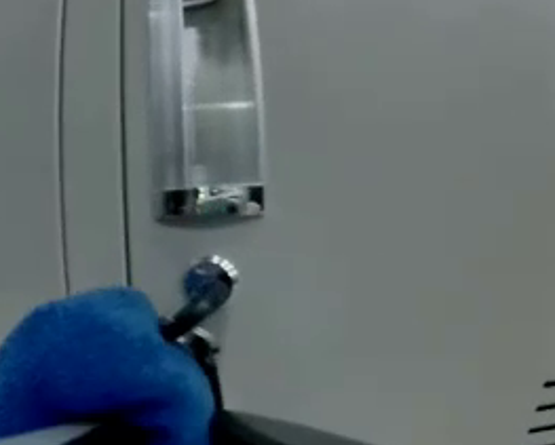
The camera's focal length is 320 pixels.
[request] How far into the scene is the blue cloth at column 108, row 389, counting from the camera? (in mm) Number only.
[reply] 70
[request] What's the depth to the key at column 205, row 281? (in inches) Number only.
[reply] 4.4
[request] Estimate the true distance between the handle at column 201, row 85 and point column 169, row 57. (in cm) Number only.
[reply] 1.8
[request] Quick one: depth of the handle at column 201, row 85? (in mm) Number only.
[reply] 114
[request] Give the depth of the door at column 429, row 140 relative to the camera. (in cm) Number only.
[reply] 11.2
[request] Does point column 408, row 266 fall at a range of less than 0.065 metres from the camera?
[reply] no
